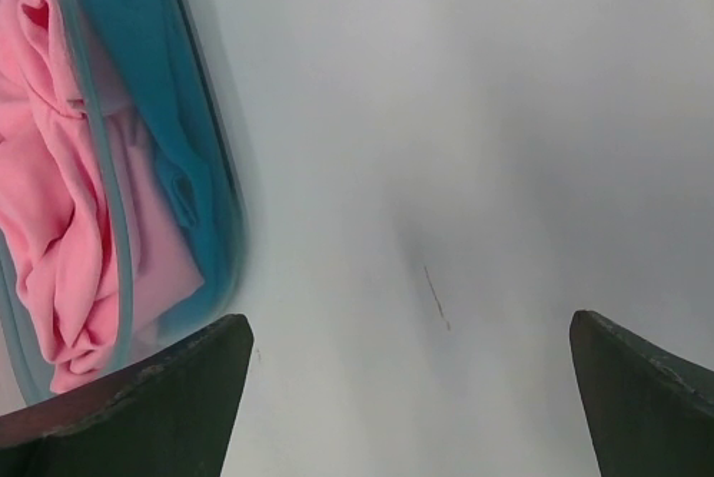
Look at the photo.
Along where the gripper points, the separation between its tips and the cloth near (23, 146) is one hundred twenty-seven millimetres.
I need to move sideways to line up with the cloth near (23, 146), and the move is one hundred eighty-three millimetres to the left.
